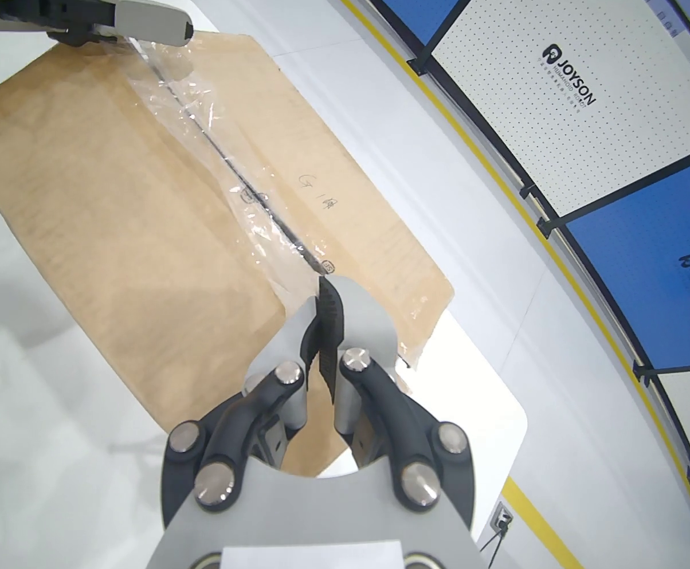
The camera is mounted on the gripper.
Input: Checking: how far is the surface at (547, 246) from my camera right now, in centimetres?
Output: ~201.8 centimetres
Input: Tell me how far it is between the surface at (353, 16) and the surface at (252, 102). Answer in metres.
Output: ~2.357 metres
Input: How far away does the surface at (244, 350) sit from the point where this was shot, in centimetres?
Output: ~16.1 centimetres
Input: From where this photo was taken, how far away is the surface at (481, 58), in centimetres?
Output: ~175.5 centimetres
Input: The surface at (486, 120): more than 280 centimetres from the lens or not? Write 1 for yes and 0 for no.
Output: 0
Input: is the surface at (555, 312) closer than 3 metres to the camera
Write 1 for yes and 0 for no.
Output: 1
